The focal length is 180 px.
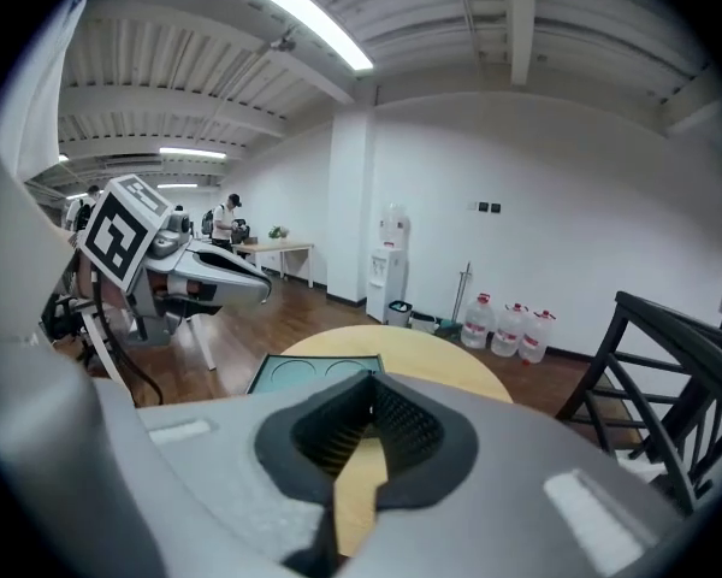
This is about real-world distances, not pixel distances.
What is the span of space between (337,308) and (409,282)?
947 mm

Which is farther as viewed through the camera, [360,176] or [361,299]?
[361,299]

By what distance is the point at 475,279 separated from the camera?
1602 millimetres

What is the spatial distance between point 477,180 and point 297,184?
2.48 m

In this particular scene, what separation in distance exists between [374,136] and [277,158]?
199.0cm

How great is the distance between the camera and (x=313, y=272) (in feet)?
9.38

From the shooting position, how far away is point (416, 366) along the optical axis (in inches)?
17.94

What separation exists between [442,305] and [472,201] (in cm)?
110.7

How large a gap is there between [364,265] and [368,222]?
52.1 cm

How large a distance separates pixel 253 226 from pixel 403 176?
3.41 metres

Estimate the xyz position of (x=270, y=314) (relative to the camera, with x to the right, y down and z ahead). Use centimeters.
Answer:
(-107.5, 30.9, 202.8)

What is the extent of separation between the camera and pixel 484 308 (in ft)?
4.87

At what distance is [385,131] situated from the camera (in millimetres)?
1639

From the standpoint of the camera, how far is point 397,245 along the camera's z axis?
1795 millimetres

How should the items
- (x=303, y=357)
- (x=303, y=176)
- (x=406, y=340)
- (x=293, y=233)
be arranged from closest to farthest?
1. (x=303, y=357)
2. (x=406, y=340)
3. (x=303, y=176)
4. (x=293, y=233)

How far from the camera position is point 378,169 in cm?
182.4

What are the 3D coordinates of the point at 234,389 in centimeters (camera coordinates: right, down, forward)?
(-88.6, 69.8, 103.9)

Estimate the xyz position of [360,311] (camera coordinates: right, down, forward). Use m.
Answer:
(-0.008, 0.276, 2.228)

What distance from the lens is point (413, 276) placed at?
77.15 inches

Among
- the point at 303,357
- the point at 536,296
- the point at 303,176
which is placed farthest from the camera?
the point at 303,176

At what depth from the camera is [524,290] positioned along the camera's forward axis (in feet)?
4.44

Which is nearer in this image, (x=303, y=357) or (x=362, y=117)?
(x=303, y=357)

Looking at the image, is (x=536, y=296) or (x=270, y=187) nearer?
(x=536, y=296)
